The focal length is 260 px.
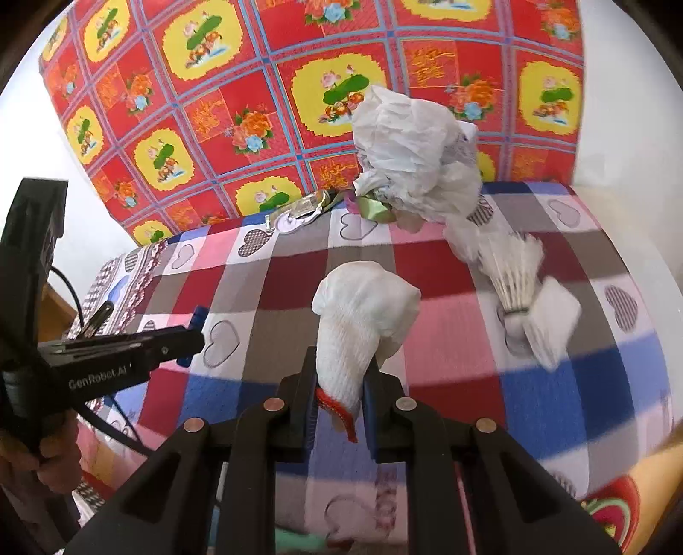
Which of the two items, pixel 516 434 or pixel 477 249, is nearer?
pixel 516 434

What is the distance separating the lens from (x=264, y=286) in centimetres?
29.0

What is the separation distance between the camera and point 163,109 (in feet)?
0.805

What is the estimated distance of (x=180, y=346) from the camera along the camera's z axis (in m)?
0.141

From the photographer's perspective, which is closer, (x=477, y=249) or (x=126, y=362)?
(x=126, y=362)

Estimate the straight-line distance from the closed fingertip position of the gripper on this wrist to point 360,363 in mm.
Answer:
36

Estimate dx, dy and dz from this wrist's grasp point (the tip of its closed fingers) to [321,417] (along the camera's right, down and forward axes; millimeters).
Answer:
(-17, 65, 57)

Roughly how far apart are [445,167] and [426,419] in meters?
0.214

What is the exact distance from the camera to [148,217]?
406 mm

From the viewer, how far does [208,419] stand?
0.201m

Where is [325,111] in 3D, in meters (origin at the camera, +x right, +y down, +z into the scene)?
(-0.021, -0.219, 0.275)

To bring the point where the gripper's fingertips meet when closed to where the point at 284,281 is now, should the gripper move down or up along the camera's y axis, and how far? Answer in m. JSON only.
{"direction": "up", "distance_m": 0.042}

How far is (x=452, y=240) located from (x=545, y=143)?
25.0 centimetres

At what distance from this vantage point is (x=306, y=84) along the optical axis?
0.245m

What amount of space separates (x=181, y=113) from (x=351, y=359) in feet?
1.288

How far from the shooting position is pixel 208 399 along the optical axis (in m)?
0.214

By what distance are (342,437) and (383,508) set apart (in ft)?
0.210

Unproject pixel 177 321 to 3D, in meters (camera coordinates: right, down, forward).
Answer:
(-0.214, 0.045, 0.292)

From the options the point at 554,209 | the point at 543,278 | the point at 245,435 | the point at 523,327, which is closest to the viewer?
the point at 245,435

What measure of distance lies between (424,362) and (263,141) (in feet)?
1.087

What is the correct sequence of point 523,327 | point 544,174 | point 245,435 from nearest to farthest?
point 245,435
point 523,327
point 544,174

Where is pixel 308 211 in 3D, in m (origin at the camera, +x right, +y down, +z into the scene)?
(-0.048, -0.107, 0.359)

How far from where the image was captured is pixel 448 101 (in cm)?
24.7

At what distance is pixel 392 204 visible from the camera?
0.297 meters

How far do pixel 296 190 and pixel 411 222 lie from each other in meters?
0.182

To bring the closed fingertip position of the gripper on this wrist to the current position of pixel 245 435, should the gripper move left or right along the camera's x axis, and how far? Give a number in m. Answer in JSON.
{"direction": "left", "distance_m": 0.028}

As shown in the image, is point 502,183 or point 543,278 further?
point 502,183
